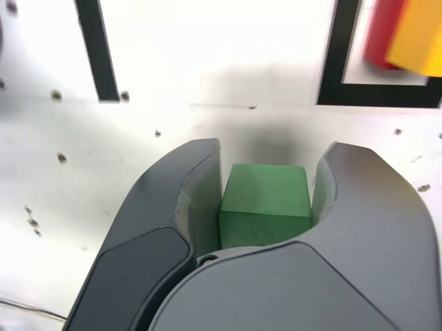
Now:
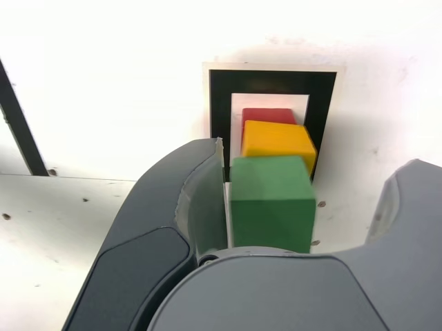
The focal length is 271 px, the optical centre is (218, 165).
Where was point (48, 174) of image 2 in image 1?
[119, 98]
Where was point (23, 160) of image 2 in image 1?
[92, 79]
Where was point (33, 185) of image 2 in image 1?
[98, 115]
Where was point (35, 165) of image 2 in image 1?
[105, 86]
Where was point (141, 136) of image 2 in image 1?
[242, 41]
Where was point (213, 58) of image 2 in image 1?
out of view
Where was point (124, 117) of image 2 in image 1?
[226, 14]
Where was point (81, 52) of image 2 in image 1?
out of view
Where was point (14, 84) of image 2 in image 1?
out of view
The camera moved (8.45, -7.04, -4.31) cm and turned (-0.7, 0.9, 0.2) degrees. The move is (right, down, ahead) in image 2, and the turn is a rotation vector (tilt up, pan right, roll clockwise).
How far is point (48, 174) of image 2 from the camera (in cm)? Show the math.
Same point in image 1: (119, 98)
Lens distortion: small
With the camera's turn undone = (119, 98) rotated by (0.7, -0.9, -0.2) degrees = (114, 94)
Parallax in y = 94 − 174 = -80 px
Pixels from centre = 94 − 165 = -71 px
Depth = (focal length × move down − pixels from centre × move ahead) / parallax = (271 × (-7.04) − (-71) × (-4.31)) / (-80) = (-1907.84 − 306.01) / (-80) = -2213.85 / (-80) = 27.7 cm
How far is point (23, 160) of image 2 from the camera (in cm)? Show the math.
Same point in image 1: (92, 79)
Lens distortion: small
With the camera's turn undone = (92, 79) rotated by (0.7, -0.9, -0.2) degrees = (86, 75)
Parallax in y = 75 − 160 = -85 px
Pixels from centre = 75 − 165 = -90 px
Depth = (focal length × move down − pixels from centre × move ahead) / parallax = (271 × (-7.04) − (-90) × (-4.31)) / (-85) = (-1907.84 − 387.9) / (-85) = -2295.74 / (-85) = 27.0 cm
